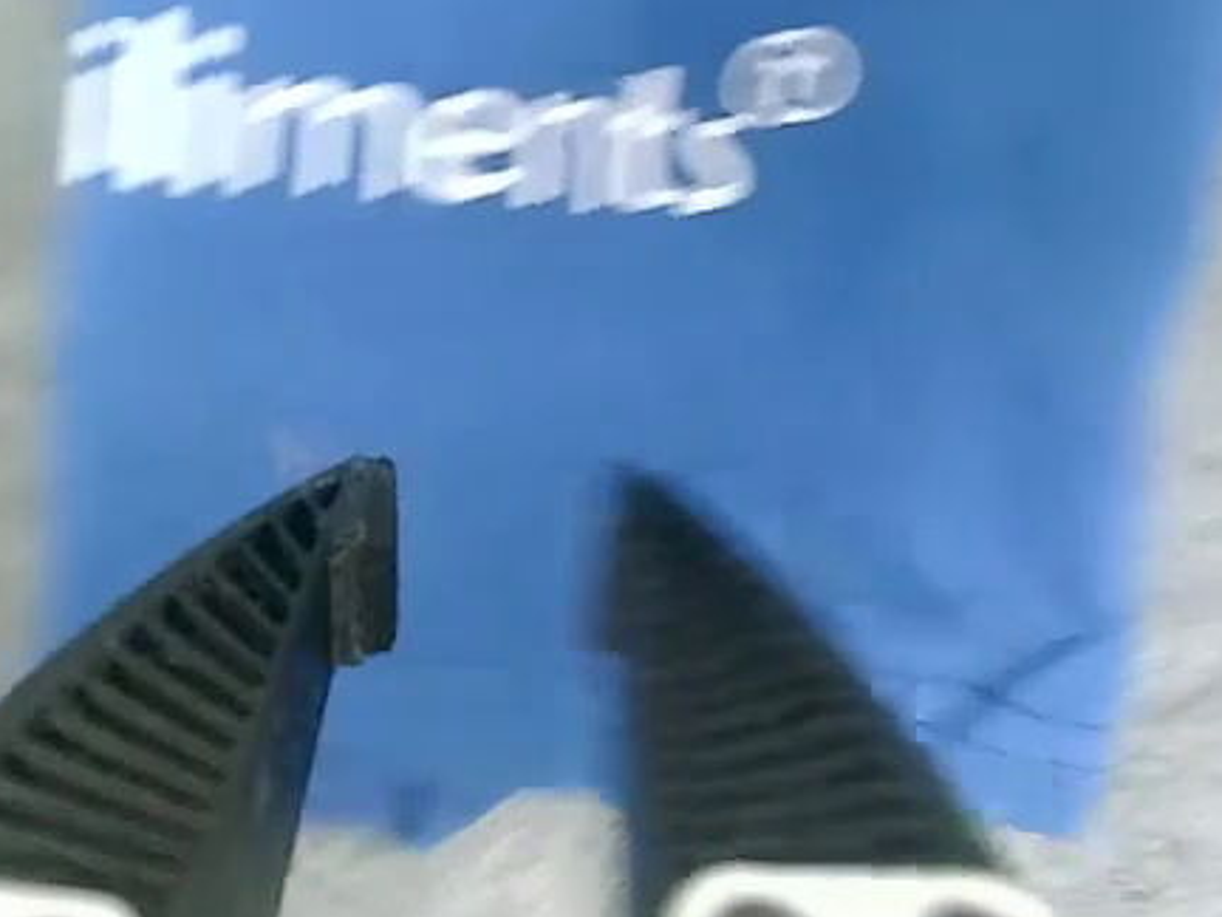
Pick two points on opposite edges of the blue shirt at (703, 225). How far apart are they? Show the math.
True span ~ 16.0 cm
Edge pixels: (62, 206), (1196, 240)
Span in the image = sqrt((1196 - 62)**2 + (240 - 206)**2) = 1135 px
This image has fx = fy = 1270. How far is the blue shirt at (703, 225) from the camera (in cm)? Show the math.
Depth = focal length * true span / span in the image = 1270 * 16.0 / 1135 = 17.9 cm
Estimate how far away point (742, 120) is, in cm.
18.2
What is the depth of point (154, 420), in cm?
18.7
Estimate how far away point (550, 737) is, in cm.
18.9
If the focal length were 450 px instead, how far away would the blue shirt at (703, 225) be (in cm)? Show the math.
Depth = focal length * true span / span in the image = 450 * 16.0 / 1135 = 6.3 cm
